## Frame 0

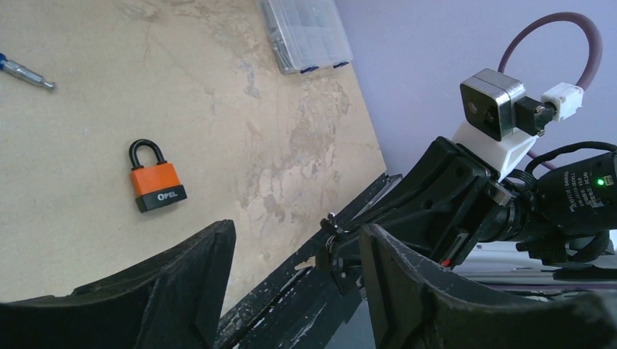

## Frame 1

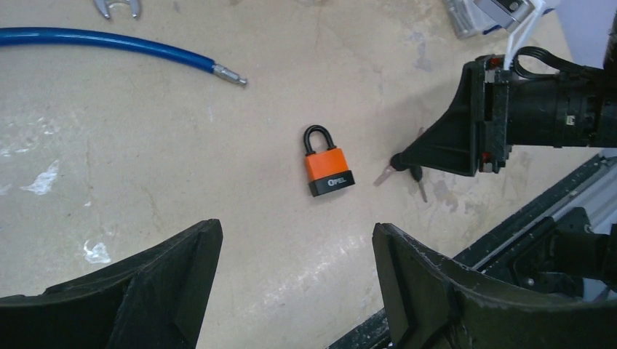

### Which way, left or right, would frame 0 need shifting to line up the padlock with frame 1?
right

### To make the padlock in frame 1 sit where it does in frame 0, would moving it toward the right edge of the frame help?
no

